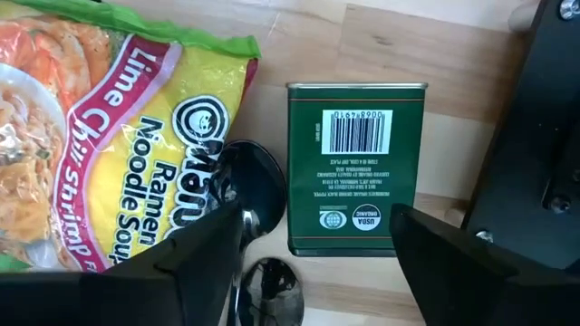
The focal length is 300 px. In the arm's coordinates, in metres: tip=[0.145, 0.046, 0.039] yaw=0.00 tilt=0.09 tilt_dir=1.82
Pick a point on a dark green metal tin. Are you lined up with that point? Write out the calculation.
Dark green metal tin: at (356, 169)
Where the gripper would land: (314, 190)
Error right in the picture ≈ 0.018 m
Error up in the picture ≈ 0.010 m
Picture right, in the arm's axes = (cos(yaw), sin(yaw)) = (cos(0.00), sin(0.00)) = (1.000, 0.000)
Picture up, in the arm's axes = (-sin(yaw), cos(yaw)) = (0.000, 1.000)
Move = error right · picture right + error up · picture up = 0.018 · (1.000, 0.000) + 0.010 · (0.000, 1.000) = (0.018, 0.010) m
New position = tip + move = (0.145, 0.046) + (0.018, 0.010) = (0.163, 0.056) m
Distance to move = √(0.018² + 0.010²) = 0.021 m
Lined up (within 0.02 m)? 0.021 ≥ 0.02, so no
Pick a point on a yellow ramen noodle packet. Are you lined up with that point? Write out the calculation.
Yellow ramen noodle packet: at (110, 127)
Where the gripper would land: (314, 190)
Error right in the picture ≈ -0.083 m
Error up in the picture ≈ 0.030 m
Picture right, in the arm's axes = (cos(yaw), sin(yaw)) = (cos(0.00), sin(0.00)) = (1.000, 0.000)
Picture up, in the arm's axes = (-sin(yaw), cos(yaw)) = (0.000, 1.000)
Move = error right · picture right + error up · picture up = -0.083 · (1.000, 0.000) + 0.030 · (0.000, 1.000) = (-0.083, 0.030) m
New position = tip + move = (0.145, 0.046) + (-0.083, 0.030) = (0.062, 0.076) m
Distance to move = √((-0.083)² + 0.030²) = 0.088 m
Lined up (within 0.02 m)? 0.088 ≥ 0.02, so no
